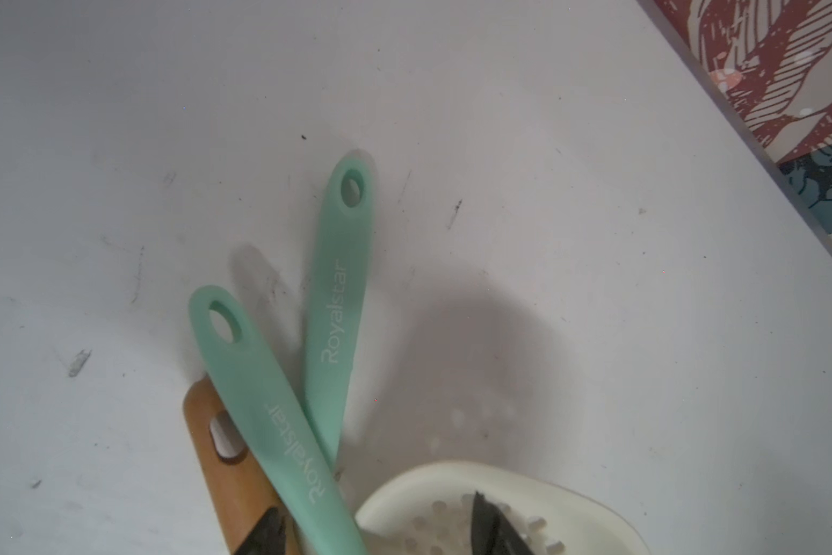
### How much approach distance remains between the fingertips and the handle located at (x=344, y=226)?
Roughly 0.075 m

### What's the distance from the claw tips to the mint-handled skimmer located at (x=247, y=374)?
Roughly 0.057 m

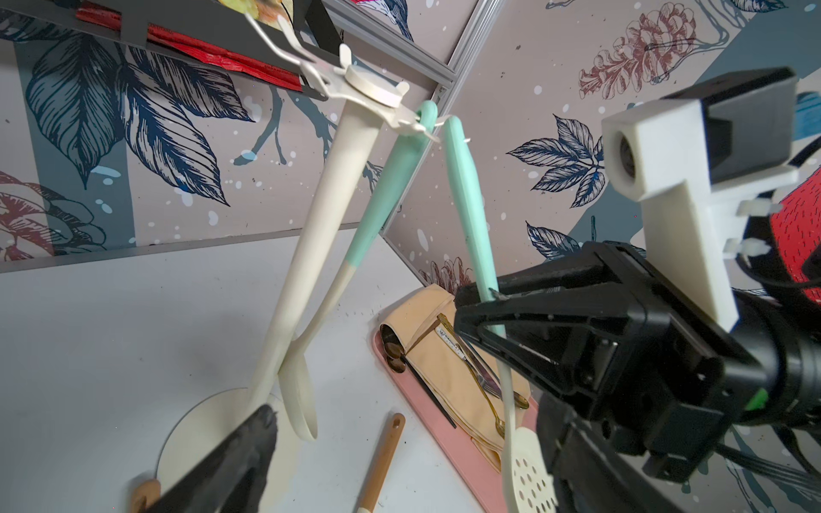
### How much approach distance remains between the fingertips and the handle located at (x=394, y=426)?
Roughly 0.218 m

